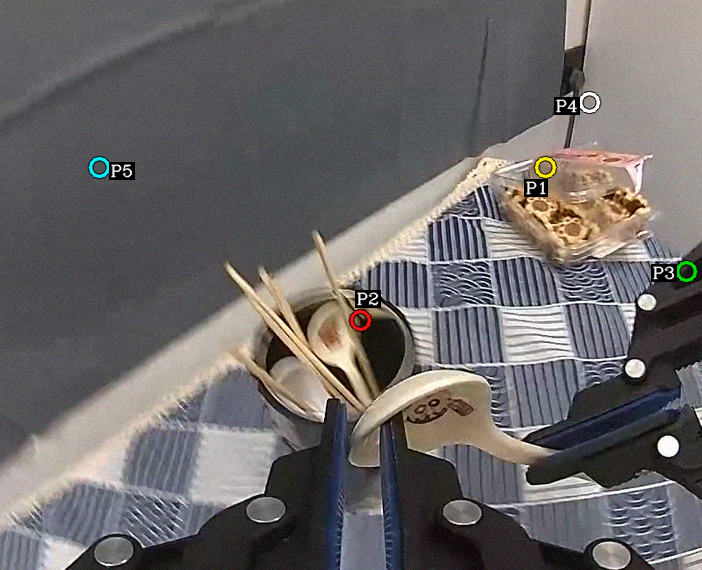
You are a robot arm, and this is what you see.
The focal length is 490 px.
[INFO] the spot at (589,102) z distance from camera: 31.4 inches.
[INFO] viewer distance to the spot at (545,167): 23.3 inches.
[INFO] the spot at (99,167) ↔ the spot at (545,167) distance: 20.5 inches.
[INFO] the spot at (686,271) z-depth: 6.2 inches.
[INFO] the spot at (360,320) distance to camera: 13.5 inches.
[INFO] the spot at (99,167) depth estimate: 13.7 inches.
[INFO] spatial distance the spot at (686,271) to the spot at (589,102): 31.2 inches.
